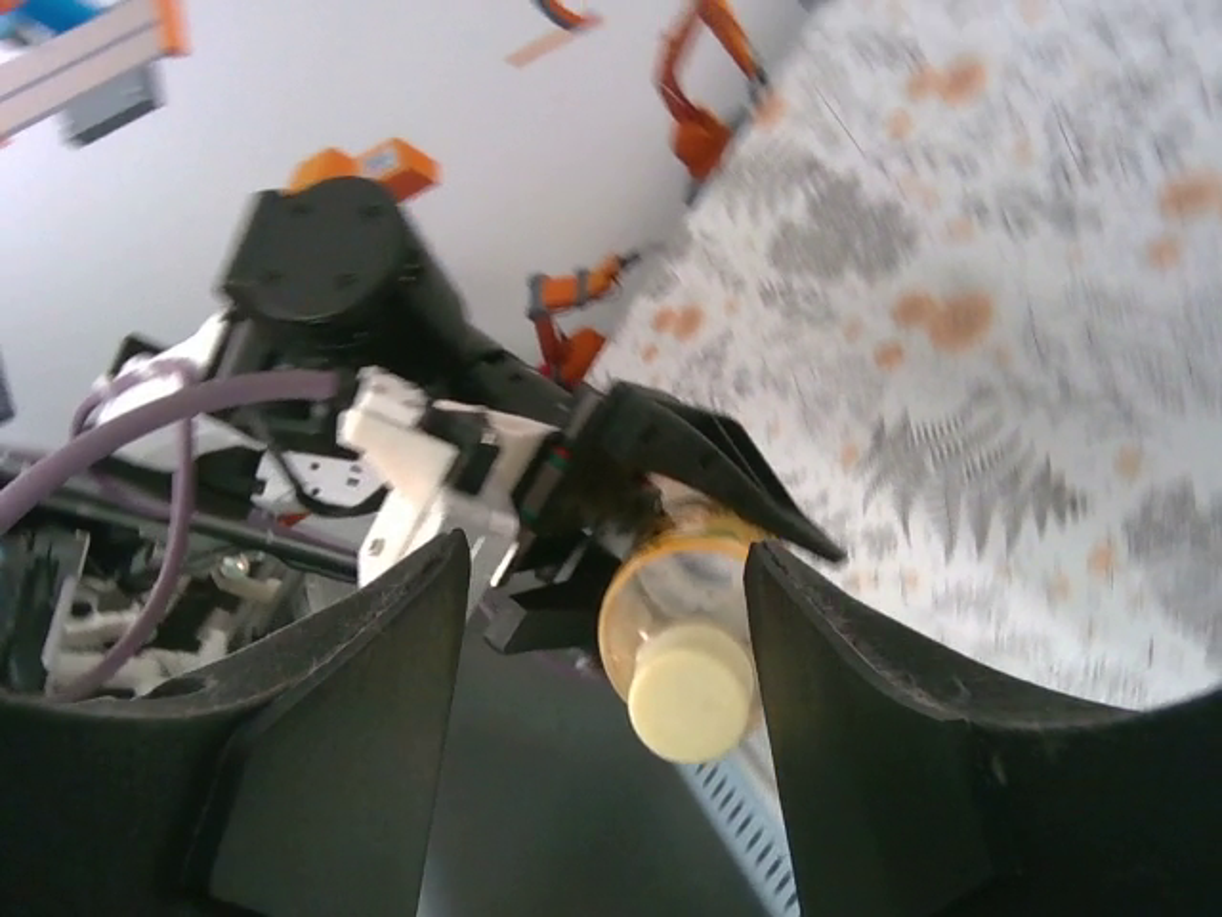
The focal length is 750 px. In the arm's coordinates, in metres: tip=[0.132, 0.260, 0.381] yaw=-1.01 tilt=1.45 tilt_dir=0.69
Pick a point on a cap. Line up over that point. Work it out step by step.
Cap: pixel (678, 692)
Going straight down, the gripper lands at: (1143, 754)
Gap right in the picture ≈ -0.020 m
Gap up in the picture ≈ -0.017 m (measured parallel to the ground, though from here the point appears above the landing spot)
Picture right, in the arm's axes = (cos(yaw), sin(yaw)) = (cos(-1.01), sin(-1.01)) = (0.532, -0.847)
Picture up, in the arm's axes = (-sin(yaw), cos(yaw)) = (0.847, 0.532)
Move = gap right * picture right + gap up * picture up = -0.020 * (0.532, -0.847) + (-0.017) * (0.847, 0.532) = (-0.025, 0.008) m
Target = tip + move = (0.132, 0.260) + (-0.025, 0.008) = (0.107, 0.268) m
Length of the move = sqrt((-0.025)^2 + 0.008^2) = 0.026 m
Lined up before moving (within 0.02 m)? 0.026 >= 0.02, so no
